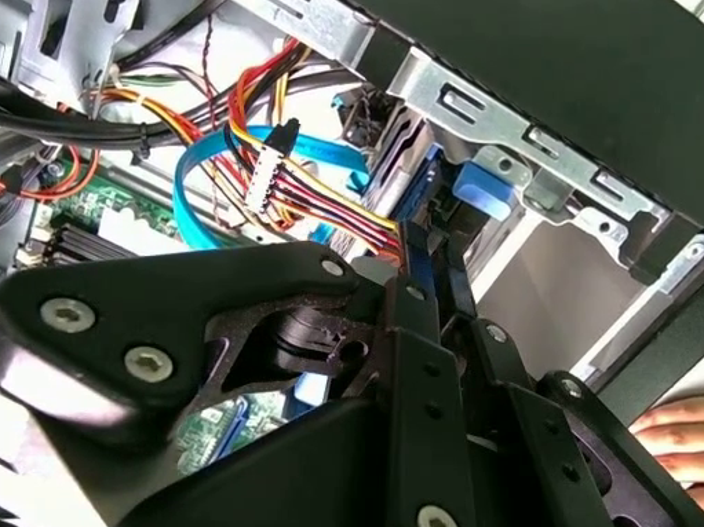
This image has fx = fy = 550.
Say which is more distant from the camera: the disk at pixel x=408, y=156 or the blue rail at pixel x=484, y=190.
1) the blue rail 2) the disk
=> 2
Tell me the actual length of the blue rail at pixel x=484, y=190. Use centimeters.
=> 1.7 cm.
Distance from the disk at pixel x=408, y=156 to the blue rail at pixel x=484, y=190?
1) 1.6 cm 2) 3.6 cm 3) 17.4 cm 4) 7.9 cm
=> 2
